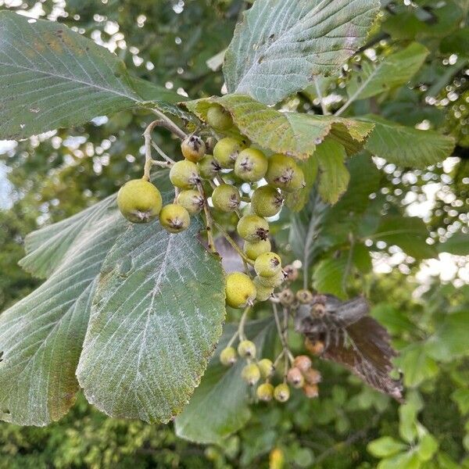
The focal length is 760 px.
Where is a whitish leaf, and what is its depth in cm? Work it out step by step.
Pixel: (152, 323)
Edge pixels: (125, 417), (194, 220)
Span in the image = sqrt((194 - 125)^2 + (417 - 220)^2) = 209 px
Actual span: about 7.3 cm
Distance from the camera = focal length * actual span / span in the image = 760 * 7.3 / 209 = 26.5 cm
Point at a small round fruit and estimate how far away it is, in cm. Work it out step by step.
Pixel: (139, 201)
Edge pixels: (121, 187), (157, 214)
Span in the image = sqrt((157 - 121)^2 + (214 - 187)^2) = 45 px
Actual span: about 1.5 cm
Distance from the camera = focal length * actual span / span in the image = 760 * 1.5 / 45 = 25.3 cm
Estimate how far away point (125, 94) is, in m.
0.298
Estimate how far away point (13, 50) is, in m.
0.283
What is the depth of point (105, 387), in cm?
26.3
